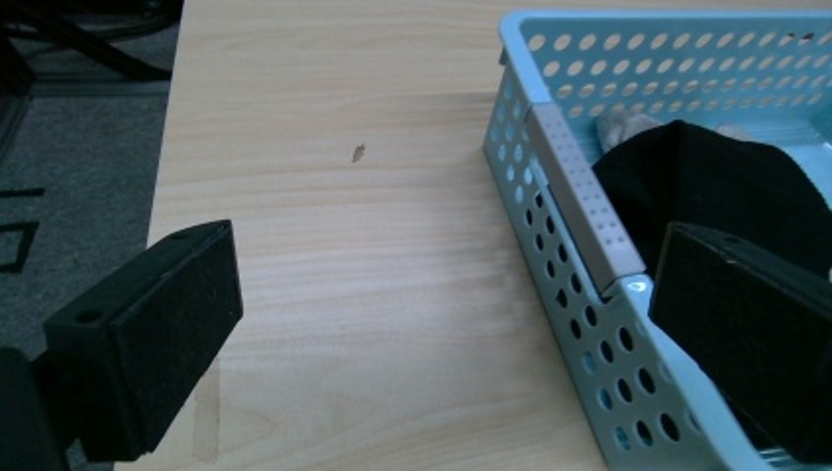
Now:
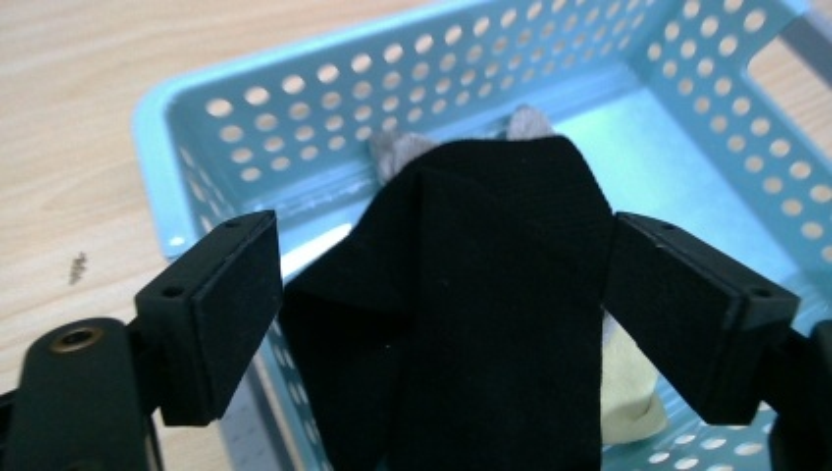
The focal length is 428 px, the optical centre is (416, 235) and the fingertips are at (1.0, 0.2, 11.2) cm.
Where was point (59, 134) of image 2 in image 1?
[353, 67]
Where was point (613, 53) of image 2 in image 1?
[800, 107]
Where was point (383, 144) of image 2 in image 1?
[615, 119]
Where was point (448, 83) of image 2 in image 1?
[675, 86]
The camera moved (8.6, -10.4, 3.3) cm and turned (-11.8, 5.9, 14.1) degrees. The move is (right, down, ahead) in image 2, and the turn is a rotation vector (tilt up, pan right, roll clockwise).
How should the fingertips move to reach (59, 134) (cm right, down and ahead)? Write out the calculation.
Match in image 1: (353, 67)
Lens distortion: small
Corrected for the turn = (353, 67) rotated by (11.8, -5.9, -14.1) degrees = (241, -21)
Shift in x = 241 - 59 = 182 px
Pixels from centre = 241 - 416 = -175 px
Depth = (focal length * move right - pixels from centre * move ahead) / shift = (428 * 8.6 - (-175) * 3.3) / 182 = (3680.8 - (-577.5)) / 182 = 4258.3 / 182 = 23.4 cm
Right of the camera: about -19.7 cm
Down from the camera: about -5.6 cm
From the fingertips = (right, down, depth) - fingertips = (-19.7, -5.6, 23.4) - (1.0, 0.2, 11.2) = (-20.7, -5.8, 12.2) cm
Between the fingers? no
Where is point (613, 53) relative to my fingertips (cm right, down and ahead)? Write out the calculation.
Match in image 1: (800, 107)
Lens distortion: small
Corrected for the turn = (800, 107) rotated by (11.8, -5.9, -14.1) degrees = (709, -71)
Shift in y = -71 - 53 = -124 px
Pixels from centre = -71 - 235 = -306 px
Depth = (focal length * move down - pixels from centre * move ahead) / shift = (428 * (-10.4) - (-306) * 3.3) / (-124) = (-4451.2 - (-1009.8)) / (-124) = -3441.4 / (-124) = 27.8 cm
Right of the camera: about 12.9 cm
Down from the camera: about -11.9 cm
From the fingertips = (right, down, depth) - fingertips = (12.9, -11.9, 27.8) - (1.0, 0.2, 11.2) = (11.9, -12.1, 16.6) cm
Between the fingers? no
